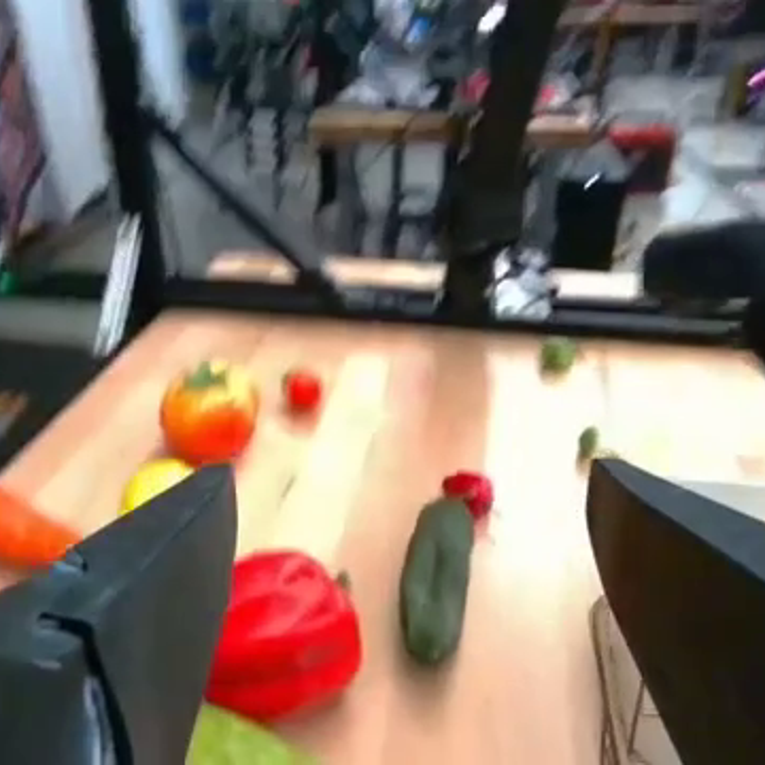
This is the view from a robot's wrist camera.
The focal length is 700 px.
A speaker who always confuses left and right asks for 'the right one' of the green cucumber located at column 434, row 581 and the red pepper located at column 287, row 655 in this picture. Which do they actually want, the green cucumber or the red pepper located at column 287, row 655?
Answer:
the red pepper
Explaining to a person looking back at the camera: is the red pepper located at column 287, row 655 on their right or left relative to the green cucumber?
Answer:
right
